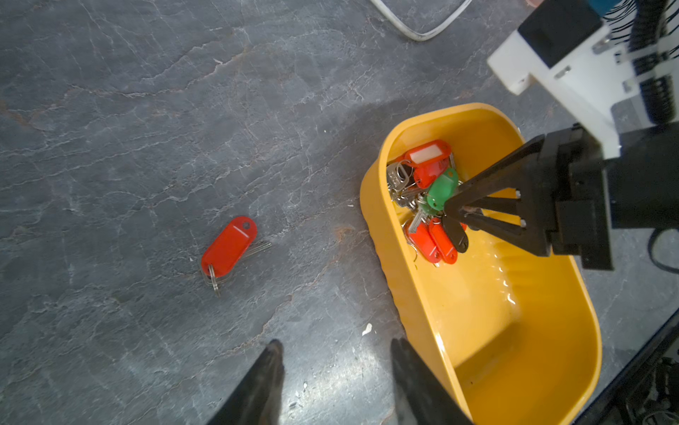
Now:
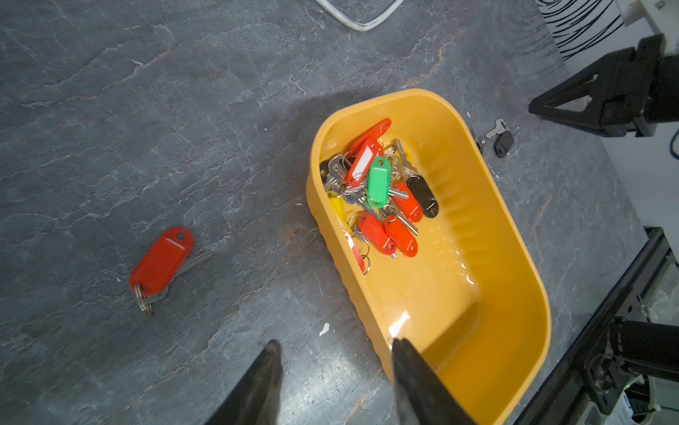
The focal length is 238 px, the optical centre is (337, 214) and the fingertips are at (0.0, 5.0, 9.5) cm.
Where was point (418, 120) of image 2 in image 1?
[478, 134]
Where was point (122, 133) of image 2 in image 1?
[202, 126]
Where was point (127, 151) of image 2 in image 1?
[204, 142]
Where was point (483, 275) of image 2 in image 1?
[526, 295]
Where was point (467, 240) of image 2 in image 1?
[511, 258]
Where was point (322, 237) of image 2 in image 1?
[371, 240]
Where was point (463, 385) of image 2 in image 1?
[500, 406]
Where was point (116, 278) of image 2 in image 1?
[189, 258]
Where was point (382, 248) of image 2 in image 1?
[427, 255]
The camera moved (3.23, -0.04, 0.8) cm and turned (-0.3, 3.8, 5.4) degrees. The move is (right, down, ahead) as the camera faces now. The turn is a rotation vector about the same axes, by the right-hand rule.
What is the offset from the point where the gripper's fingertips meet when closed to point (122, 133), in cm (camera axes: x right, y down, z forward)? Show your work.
In image 1: (202, 126)
Lens distortion: small
Corrected for the turn = (202, 126) rotated by (0.3, -3.8, -5.4) degrees = (172, 135)
Shift in x = 172 - 122 = 50 px
Pixels from centre = 172 - 337 = -165 px
Depth = (focal length * move right - pixels from centre * move ahead) / shift = (238 * 3.23 - (-165) * 0.8) / 50 = (768.74 - (-132)) / 50 = 900.74 / 50 = 18.0 cm
Right of the camera: about -16.3 cm
Down from the camera: about -5.8 cm
Offset = (right, down, depth) - fingertips = (-16.3, -5.8, 18.0) - (0.0, 5.0, 9.5) = (-16.3, -10.8, 8.5) cm
Would the fingertips close on that exact spot? no
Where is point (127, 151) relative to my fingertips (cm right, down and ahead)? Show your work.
In image 1: (204, 142)
Lens distortion: small
Corrected for the turn = (204, 142) rotated by (0.3, -3.8, -5.4) degrees = (176, 152)
Shift in x = 176 - 127 = 49 px
Pixels from centre = 176 - 337 = -161 px
Depth = (focal length * move right - pixels from centre * move ahead) / shift = (238 * 3.23 - (-161) * 0.8) / 49 = (768.74 - (-128.8)) / 49 = 897.54 / 49 = 18.3 cm
Right of the camera: about -16.2 cm
Down from the camera: about -4.5 cm
Offset = (right, down, depth) - fingertips = (-16.2, -4.5, 18.3) - (0.0, 5.0, 9.5) = (-16.2, -9.5, 8.8) cm
Would the fingertips close on that exact spot? no
